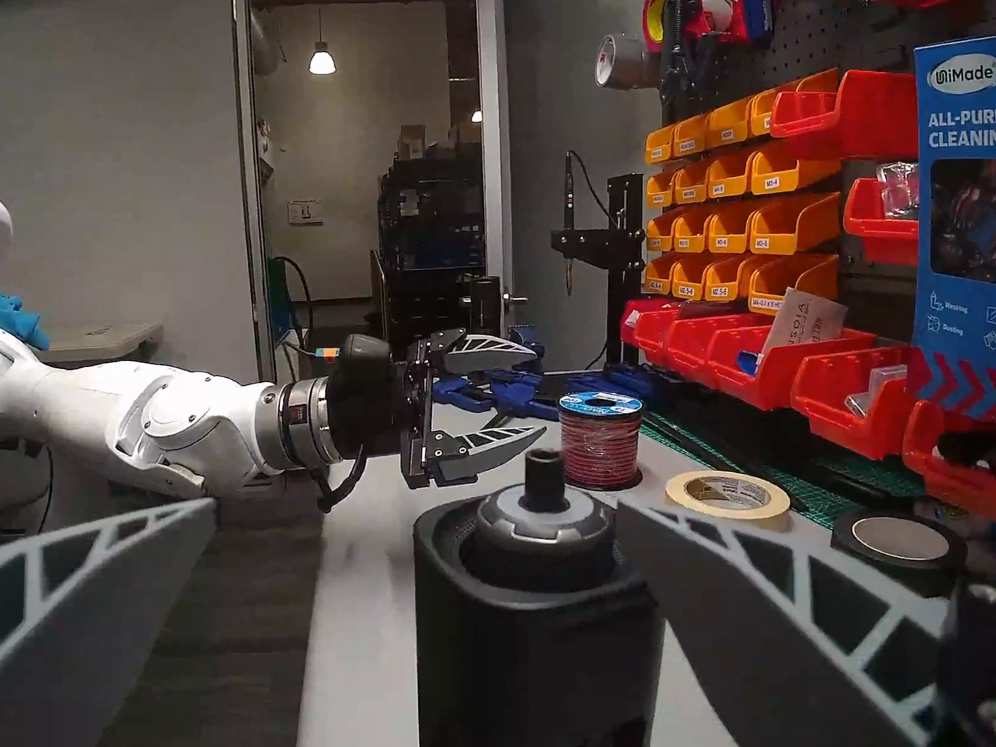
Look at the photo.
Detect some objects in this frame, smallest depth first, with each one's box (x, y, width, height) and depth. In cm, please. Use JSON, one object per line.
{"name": "red plastic bin", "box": [843, 178, 76, 88], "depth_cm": 44.7}
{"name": "red plastic bin", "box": [771, 70, 147, 91], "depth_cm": 48.8}
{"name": "red plastic bin", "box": [792, 346, 121, 114], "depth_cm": 53.7}
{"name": "beige tape roll", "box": [665, 470, 126, 61], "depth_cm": 58.8}
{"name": "red plastic bin", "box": [707, 328, 169, 83], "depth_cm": 60.4}
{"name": "yellow plastic bin", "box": [747, 254, 91, 59], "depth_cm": 67.8}
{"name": "yellow plastic bin", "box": [747, 147, 95, 48], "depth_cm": 73.4}
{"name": "yellow plastic bin", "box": [747, 193, 93, 62], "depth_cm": 75.1}
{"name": "red plastic bin", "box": [663, 311, 110, 77], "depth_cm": 76.6}
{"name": "yellow plastic bin", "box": [705, 150, 49, 50], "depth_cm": 83.5}
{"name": "yellow plastic bin", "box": [701, 255, 57, 47], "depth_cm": 84.3}
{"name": "yellow plastic bin", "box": [705, 200, 52, 55], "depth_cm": 84.9}
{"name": "yellow plastic bin", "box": [673, 115, 36, 43], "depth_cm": 88.5}

